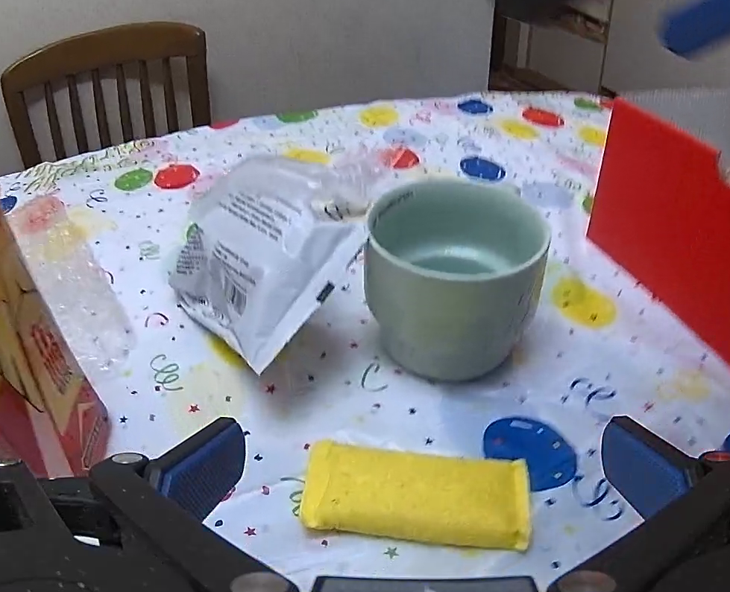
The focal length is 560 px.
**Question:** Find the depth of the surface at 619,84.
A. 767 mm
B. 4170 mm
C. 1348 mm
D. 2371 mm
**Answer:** D.

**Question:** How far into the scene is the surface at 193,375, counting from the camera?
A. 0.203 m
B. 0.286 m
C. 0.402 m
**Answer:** B.

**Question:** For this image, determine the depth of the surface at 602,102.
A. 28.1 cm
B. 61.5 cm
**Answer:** B.

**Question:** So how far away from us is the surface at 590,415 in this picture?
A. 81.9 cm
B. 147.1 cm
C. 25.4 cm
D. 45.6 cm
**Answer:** C.

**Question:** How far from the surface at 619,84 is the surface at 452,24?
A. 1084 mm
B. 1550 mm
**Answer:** B.

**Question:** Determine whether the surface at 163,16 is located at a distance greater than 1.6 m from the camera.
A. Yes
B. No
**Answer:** B.

